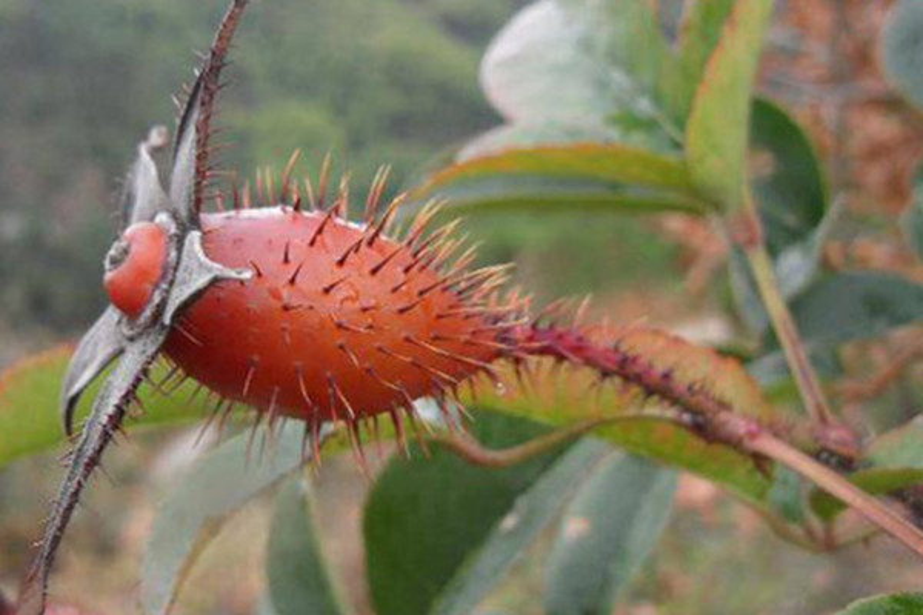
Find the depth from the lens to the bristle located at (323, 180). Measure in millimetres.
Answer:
approximately 137 mm
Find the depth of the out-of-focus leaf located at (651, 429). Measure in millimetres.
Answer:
approximately 143 mm
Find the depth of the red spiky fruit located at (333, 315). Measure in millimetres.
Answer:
approximately 125 mm
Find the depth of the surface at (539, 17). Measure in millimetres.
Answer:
approximately 182 mm
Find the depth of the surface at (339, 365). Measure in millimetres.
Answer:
approximately 125 mm
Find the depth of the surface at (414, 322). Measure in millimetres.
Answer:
approximately 129 mm
